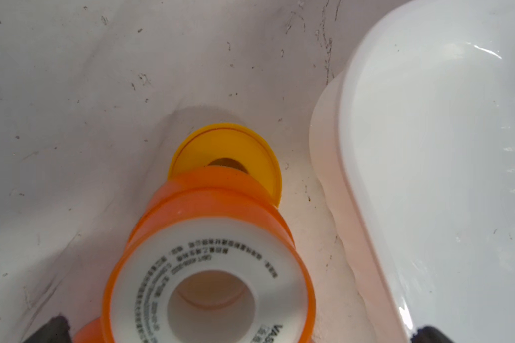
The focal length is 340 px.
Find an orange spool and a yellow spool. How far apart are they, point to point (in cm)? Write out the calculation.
Orange spool: at (207, 318), depth ~ 12.6 cm
Yellow spool: at (224, 144), depth ~ 16.5 cm
Gap across the image ~ 6.3 cm
Depth gap = 16.5 - 12.6 = 3.9 cm
Total distance = sqrt(gap across the image**2 + depth gap**2) = sqrt(6.3**2 + 3.9**2) = 7.4 cm
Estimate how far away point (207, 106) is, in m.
0.180
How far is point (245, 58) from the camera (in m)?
0.185
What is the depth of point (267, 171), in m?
0.168
